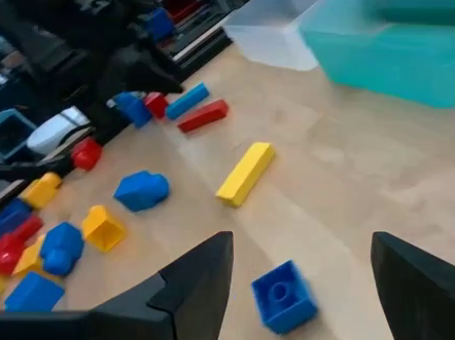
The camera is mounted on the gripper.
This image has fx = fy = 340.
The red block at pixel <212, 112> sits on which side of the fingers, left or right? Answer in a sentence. The side of the gripper that the red block at pixel <212, 112> is on is the left.
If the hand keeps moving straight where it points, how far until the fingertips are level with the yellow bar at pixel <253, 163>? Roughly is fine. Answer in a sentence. Along the gripper's pointing direction, the yellow bar at pixel <253, 163> lies ahead of the fingertips by 22cm.
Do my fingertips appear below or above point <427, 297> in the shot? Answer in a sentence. The fingertips appear above point <427, 297> in the shot.
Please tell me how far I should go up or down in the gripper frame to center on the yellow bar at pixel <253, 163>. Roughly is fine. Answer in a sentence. The gripper's vertical error to the yellow bar at pixel <253, 163>, expressed in its own frame, is 4cm down.
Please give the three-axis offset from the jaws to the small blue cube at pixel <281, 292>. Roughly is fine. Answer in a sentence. Seen from the gripper's frame, the fingertips reach the small blue cube at pixel <281, 292> by moving 0cm to the left, 8cm down and 8cm forward.
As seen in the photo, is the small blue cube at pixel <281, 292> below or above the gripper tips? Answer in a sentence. The small blue cube at pixel <281, 292> appears below the gripper tips in the photo.
